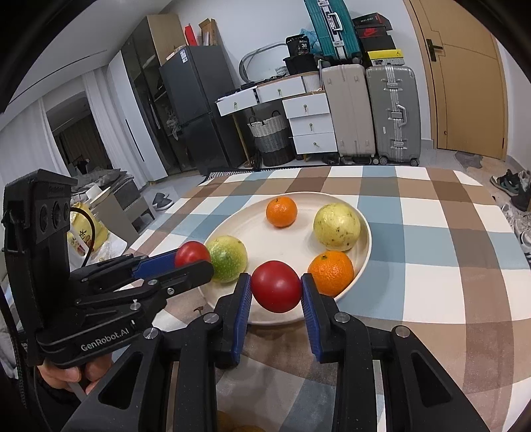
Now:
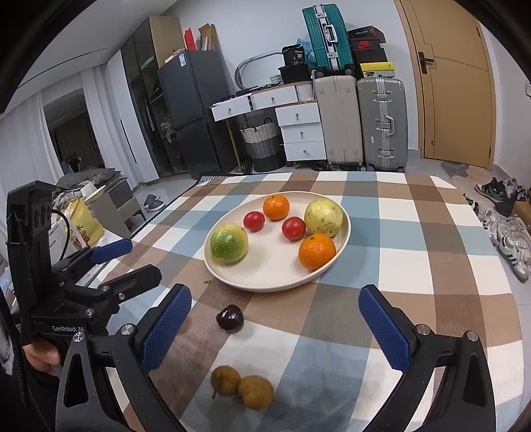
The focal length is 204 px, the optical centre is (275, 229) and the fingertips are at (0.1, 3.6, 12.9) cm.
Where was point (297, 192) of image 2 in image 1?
[306, 192]
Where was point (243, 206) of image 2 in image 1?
[246, 209]
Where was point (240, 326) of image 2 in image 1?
[235, 363]
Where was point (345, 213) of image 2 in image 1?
[363, 218]
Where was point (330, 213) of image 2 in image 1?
[347, 220]
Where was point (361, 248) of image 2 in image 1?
[384, 264]
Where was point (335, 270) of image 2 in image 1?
[353, 294]
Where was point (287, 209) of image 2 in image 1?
[294, 214]
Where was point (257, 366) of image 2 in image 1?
[254, 411]
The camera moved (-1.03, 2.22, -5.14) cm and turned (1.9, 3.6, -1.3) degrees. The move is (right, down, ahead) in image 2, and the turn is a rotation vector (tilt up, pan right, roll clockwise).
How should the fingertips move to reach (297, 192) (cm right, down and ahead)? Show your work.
Match in image 1: (306, 192)
Lens distortion: small
With the camera's turn undone = (306, 192) rotated by (-1.9, -3.6, 1.3) degrees = (294, 200)
Shift in y = 200 - 192 = 8 px, too small to triangulate
Estimated depth: about 36.0 cm
Right of the camera: about 4.0 cm
Down from the camera: about -6.7 cm
Offset = (right, down, depth) - fingertips = (4.0, -6.7, 36.0) - (0.1, 3.6, 12.9) = (3.9, -10.3, 23.1) cm
Between the fingers? no
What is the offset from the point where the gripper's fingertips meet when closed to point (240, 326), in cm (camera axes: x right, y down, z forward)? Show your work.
Match in image 1: (235, 363)
Lens distortion: too large to triangulate
Estimated depth: about 19.2 cm
Right of the camera: about -3.6 cm
Down from the camera: about 10.0 cm
Offset = (right, down, depth) - fingertips = (-3.6, 10.0, 19.2) - (0.1, 3.6, 12.9) = (-3.7, 6.4, 6.3) cm
Between the fingers? no
